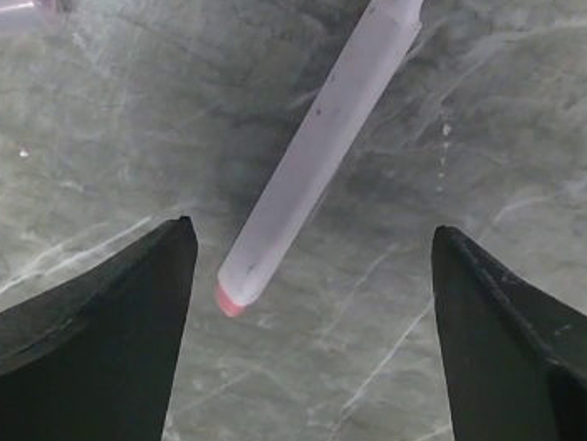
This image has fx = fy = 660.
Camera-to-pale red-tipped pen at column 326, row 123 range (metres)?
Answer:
0.159 m.
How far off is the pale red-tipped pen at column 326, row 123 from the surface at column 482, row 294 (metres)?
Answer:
0.066 m.
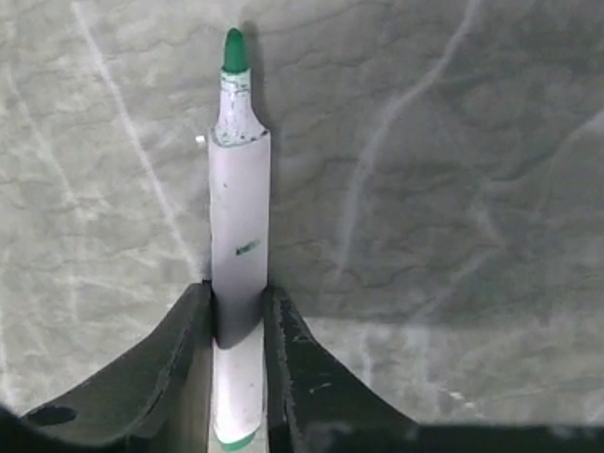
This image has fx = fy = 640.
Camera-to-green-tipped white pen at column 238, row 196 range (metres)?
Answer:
0.130 m.
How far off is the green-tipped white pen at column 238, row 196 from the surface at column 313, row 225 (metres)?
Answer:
0.019 m.
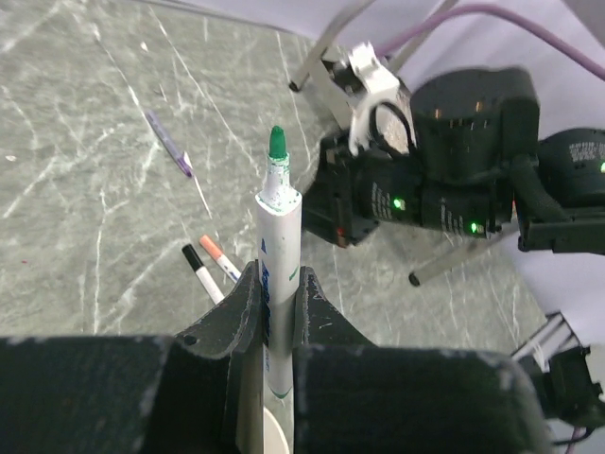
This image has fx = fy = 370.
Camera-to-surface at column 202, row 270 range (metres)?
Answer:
0.398 m.
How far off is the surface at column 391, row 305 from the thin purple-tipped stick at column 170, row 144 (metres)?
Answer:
0.367 m.
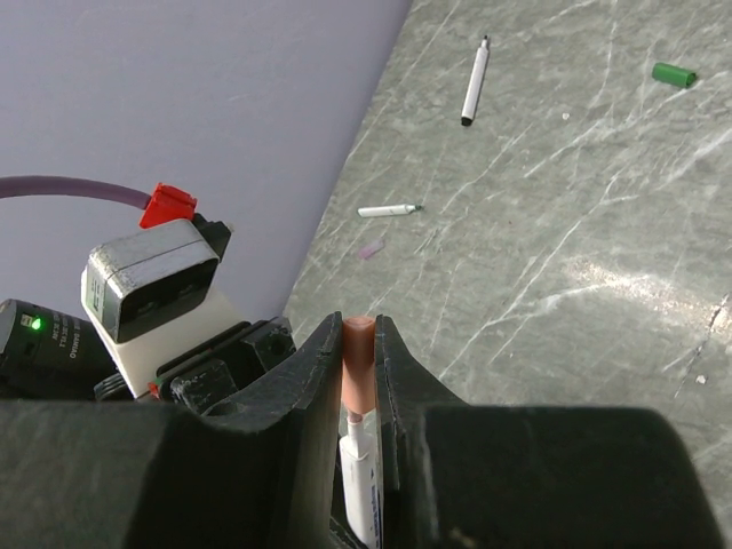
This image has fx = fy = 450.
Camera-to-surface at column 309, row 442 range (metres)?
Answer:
0.077 m.
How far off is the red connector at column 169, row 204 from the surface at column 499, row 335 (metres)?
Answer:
0.317 m.
